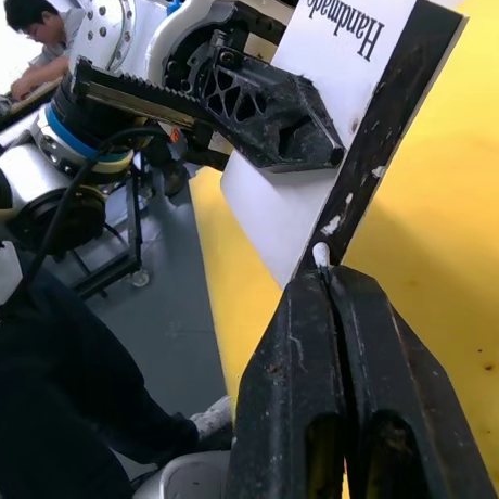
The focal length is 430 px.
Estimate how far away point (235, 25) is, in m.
0.14
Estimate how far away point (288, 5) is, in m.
0.17
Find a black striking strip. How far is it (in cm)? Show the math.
Pixel: (432, 32)
Endpoints: (330, 249), (442, 7)
Apparent size = √((442 − 330)² + (249 − 7)²) = 267 px
Actual size ≈ 5.8 cm
Depth = focal length × actual size / apparent size = 430 × 5.8 / 267 = 9.3 cm
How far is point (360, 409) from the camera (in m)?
0.06
